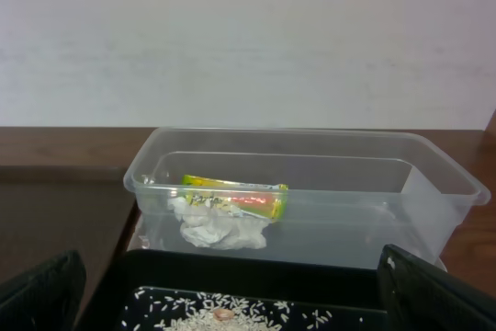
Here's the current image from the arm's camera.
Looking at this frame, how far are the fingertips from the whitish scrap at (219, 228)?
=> About 20 centimetres
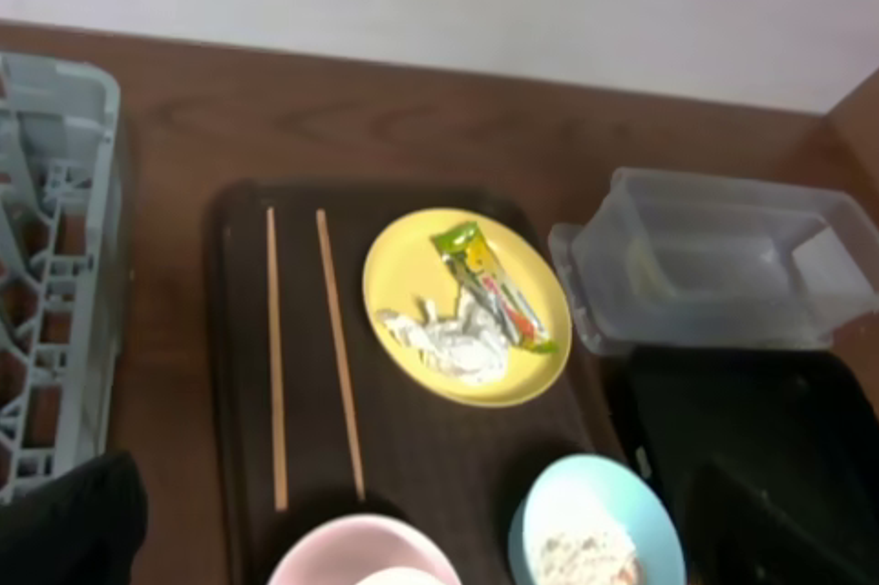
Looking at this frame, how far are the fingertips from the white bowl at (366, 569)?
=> About 30 centimetres
